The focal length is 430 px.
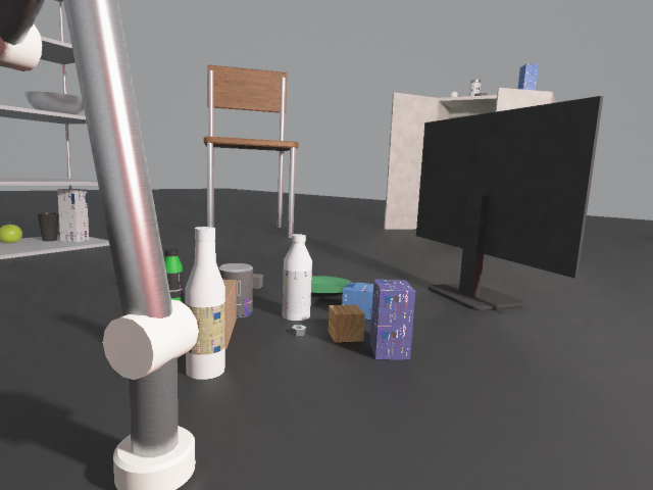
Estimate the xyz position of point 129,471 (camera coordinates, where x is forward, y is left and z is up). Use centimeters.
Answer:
(41.8, 19.0, -21.7)

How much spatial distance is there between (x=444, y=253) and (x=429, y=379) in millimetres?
1229

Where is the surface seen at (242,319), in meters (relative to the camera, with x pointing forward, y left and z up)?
(0.946, 0.183, -0.161)

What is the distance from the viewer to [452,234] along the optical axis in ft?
4.188

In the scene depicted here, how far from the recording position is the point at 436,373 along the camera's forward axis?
0.726 meters

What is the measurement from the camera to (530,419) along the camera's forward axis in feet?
1.962

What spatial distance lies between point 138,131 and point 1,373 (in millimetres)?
504

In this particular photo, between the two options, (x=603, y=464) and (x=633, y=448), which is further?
(x=633, y=448)

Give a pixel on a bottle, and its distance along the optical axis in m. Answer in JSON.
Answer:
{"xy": [206, 308], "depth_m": 0.652}

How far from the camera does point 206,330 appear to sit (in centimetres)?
65.8

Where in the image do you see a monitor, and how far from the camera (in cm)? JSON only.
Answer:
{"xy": [509, 191], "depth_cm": 107.1}

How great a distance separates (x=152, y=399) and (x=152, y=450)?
0.055m

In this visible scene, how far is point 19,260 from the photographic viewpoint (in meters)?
1.397

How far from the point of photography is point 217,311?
2.178ft

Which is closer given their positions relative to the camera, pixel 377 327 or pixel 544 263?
pixel 377 327

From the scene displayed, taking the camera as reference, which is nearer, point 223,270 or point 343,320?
point 343,320

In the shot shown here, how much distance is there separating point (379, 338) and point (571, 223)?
0.498m

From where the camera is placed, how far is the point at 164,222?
2.511 m

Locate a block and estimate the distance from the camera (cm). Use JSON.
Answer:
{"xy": [346, 324], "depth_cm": 83.3}

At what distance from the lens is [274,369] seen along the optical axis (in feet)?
2.346
